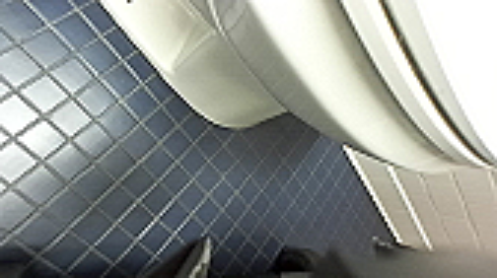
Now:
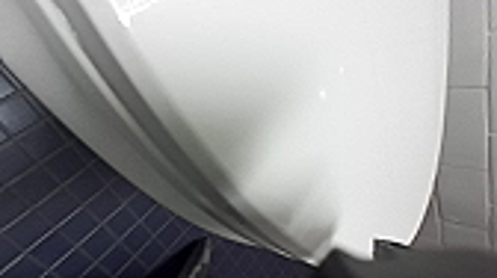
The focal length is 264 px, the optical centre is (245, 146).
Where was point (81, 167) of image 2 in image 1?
[187, 146]
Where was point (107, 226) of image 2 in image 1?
[212, 197]
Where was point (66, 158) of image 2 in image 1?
[176, 138]
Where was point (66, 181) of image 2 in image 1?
[178, 158]
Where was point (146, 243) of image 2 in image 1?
[243, 213]
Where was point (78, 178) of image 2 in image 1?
[186, 156]
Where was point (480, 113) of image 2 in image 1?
out of view
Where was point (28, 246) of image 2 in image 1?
[157, 213]
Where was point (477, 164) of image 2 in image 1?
out of view
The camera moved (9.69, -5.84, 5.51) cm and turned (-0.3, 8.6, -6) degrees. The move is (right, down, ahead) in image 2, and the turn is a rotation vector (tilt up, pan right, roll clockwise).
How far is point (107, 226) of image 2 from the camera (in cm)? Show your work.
Same point in image 1: (212, 197)
Lens distortion: small
With the camera's turn undone = (212, 197) rotated by (0.3, -8.6, 6) degrees = (165, 191)
Parallax in x = 165 - 107 = 58 px
Pixels from centre = 165 - 245 = -80 px
Depth = (focal length * move right - pixels from centre * move ahead) / parallax = (264 * 9.69 - (-80) * 5.51) / 58 = (2558.16 - (-440.8)) / 58 = 2998.96 / 58 = 51.7 cm
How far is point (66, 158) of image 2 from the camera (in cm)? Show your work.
Same point in image 1: (176, 138)
Lens distortion: small
With the camera's turn undone = (176, 138) rotated by (0.3, -8.6, 6) degrees = (133, 126)
Parallax in x = 133 - 66 = 67 px
Pixels from centre = 133 - 245 = -112 px
Depth = (focal length * move right - pixels from centre * move ahead) / parallax = (264 * 9.69 - (-112) * 5.51) / 67 = (2558.16 - (-617.12)) / 67 = 3175.28 / 67 = 47.4 cm
